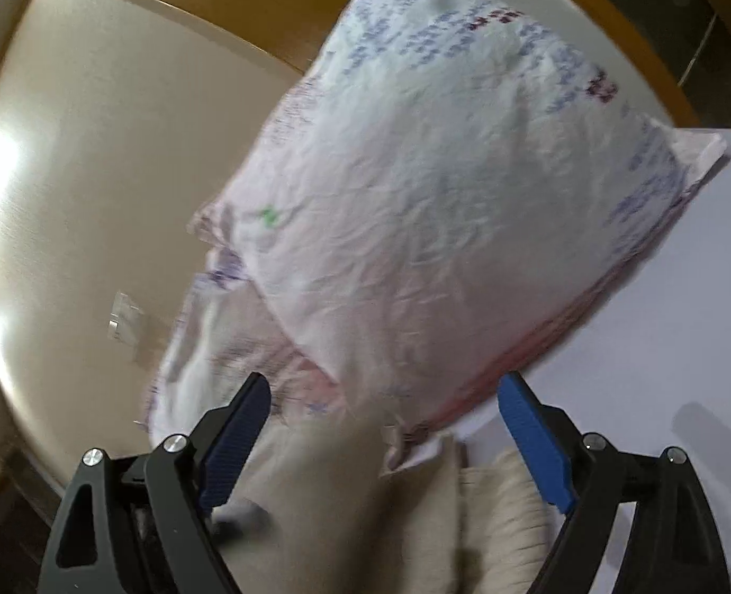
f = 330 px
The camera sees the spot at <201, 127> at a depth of 38 centimetres.
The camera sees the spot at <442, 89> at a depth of 16 centimetres.
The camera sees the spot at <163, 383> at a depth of 40 centimetres.
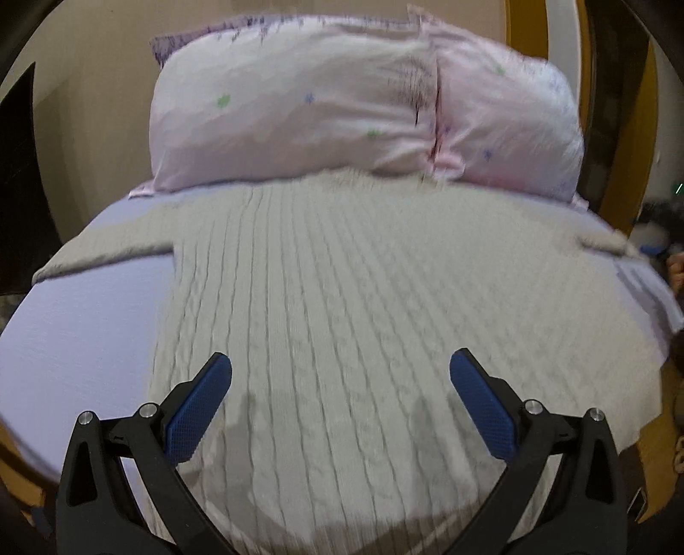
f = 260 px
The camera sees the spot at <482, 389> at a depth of 8 centimetres.
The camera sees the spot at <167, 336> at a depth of 15 centimetres.
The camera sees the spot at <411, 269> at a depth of 22 centimetres.
